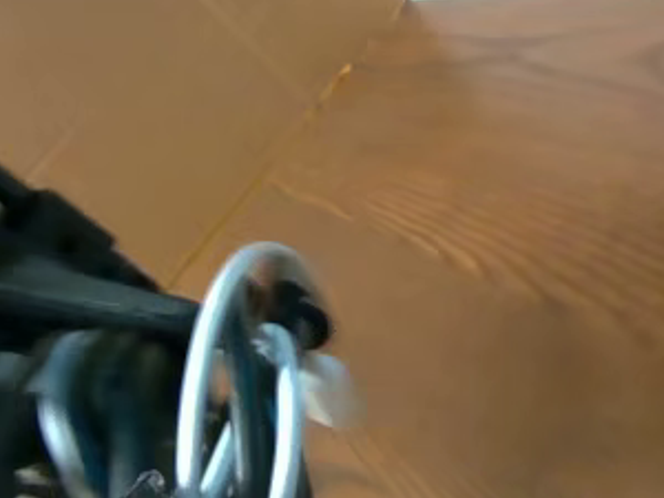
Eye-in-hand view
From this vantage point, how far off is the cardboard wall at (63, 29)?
901 mm

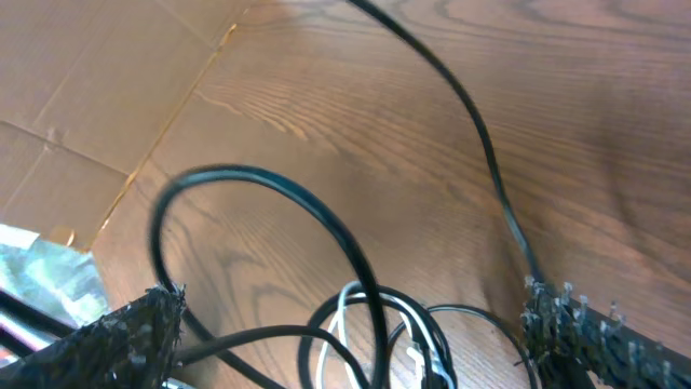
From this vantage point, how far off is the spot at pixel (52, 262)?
819 mm

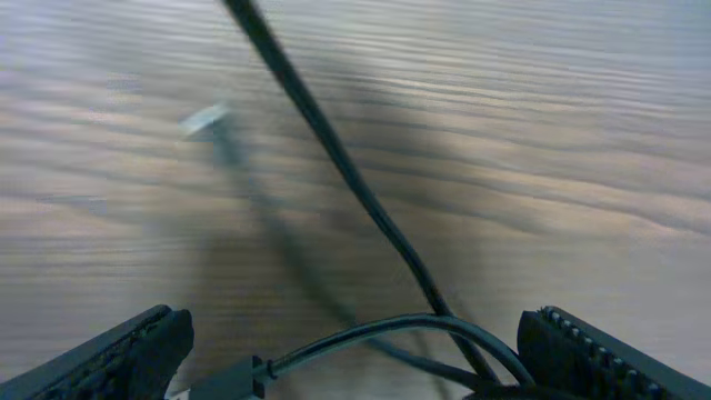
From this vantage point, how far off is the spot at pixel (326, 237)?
165 mm

